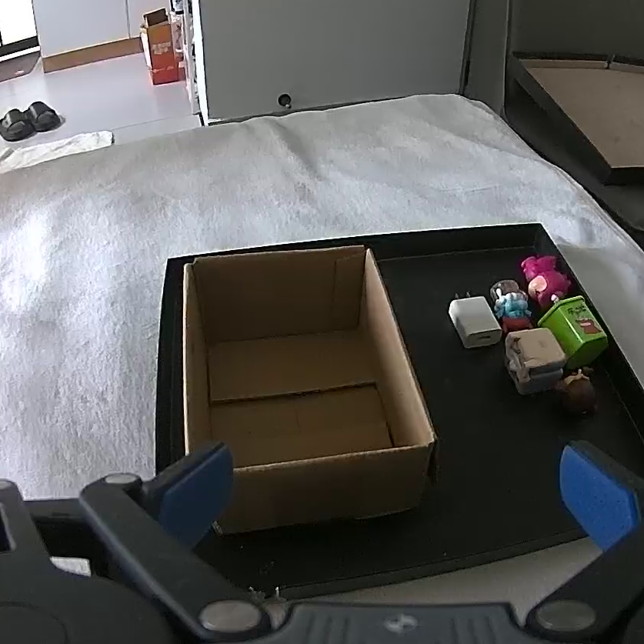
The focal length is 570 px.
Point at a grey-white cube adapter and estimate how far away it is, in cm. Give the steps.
Location: (475, 322)
Opposite edges: (464, 298), (486, 345)
Apparent span = √((486 - 464)² + (345 - 298)²) = 52 px
Physical span ≈ 4.9 cm
Distance from the camera = focal length · physical span / apparent span = 570 · 4.9 / 52 = 53.7 cm
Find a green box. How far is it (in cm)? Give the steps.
Location: (575, 331)
Opposite edges: (556, 302), (593, 365)
Apparent span = √((593 - 556)² + (365 - 302)²) = 73 px
Physical span ≈ 6.6 cm
Distance from the camera = focal length · physical span / apparent span = 570 · 6.6 / 73 = 51.5 cm
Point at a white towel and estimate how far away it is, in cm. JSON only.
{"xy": [21, 277], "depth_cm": 54.5}
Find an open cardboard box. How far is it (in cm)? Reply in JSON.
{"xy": [298, 369], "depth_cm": 45.7}
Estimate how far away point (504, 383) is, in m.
0.48
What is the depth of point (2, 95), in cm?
204.7
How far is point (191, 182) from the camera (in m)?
0.70
